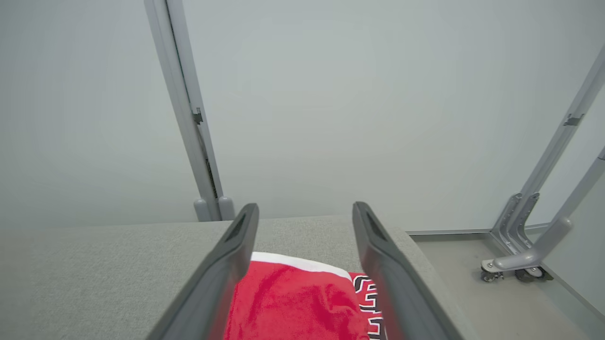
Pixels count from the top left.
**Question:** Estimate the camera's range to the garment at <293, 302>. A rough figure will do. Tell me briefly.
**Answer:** The depth is 22 centimetres.

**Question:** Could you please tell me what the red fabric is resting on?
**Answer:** The red fabric is on the grey speckled surface.

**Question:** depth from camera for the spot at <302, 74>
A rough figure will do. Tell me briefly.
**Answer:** Around 55 centimetres.

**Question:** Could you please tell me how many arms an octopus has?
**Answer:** Eight arms

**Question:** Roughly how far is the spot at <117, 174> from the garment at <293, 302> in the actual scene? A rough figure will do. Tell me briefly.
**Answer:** That's roughly 64 centimetres.

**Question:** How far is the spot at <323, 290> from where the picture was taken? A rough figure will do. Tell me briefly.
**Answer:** That's 22 centimetres.

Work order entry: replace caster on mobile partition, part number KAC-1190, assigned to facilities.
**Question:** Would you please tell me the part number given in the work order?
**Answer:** The part number is KAC-1190.

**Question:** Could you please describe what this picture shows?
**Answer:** Two dark gripper fingers reach over a grey speckled surface with a piece of red and white fabric on it, in front of pale panels with metal frames.

